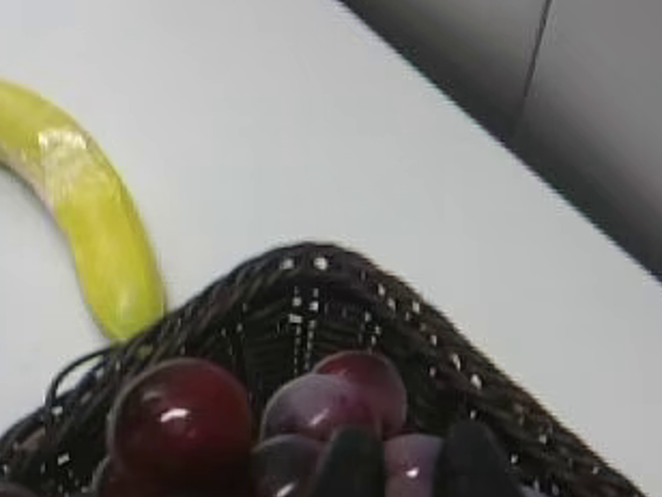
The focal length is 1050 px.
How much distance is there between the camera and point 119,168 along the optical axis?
1.668 ft

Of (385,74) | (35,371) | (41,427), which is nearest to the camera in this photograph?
(41,427)

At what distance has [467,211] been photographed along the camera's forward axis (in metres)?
0.490

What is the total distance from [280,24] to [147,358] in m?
0.257

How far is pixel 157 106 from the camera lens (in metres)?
0.528

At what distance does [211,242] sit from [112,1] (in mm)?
157

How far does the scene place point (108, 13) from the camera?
559 mm

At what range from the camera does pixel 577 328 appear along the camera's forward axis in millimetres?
457

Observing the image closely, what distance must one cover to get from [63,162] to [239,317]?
14.9 centimetres

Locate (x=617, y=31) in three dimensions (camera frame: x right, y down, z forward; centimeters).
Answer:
(12.5, -9.5, 45.7)

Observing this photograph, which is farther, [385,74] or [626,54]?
[385,74]

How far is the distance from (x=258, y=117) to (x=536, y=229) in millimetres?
146

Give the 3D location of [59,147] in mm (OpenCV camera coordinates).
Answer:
(-118, -44, 477)

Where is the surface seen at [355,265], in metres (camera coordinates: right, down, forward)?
(0.009, 0.006, 0.369)

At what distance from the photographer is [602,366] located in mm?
447

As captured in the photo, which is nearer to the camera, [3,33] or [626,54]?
[626,54]

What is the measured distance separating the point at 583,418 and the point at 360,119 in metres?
0.184

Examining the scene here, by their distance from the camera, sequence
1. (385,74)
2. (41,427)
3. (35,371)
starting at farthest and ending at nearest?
1. (385,74)
2. (35,371)
3. (41,427)

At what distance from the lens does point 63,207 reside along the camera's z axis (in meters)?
0.465

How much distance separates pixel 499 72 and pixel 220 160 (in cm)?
15.0

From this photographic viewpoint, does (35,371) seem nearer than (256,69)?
Yes

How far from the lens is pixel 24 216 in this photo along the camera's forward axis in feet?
1.624

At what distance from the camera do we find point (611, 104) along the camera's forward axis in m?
0.485
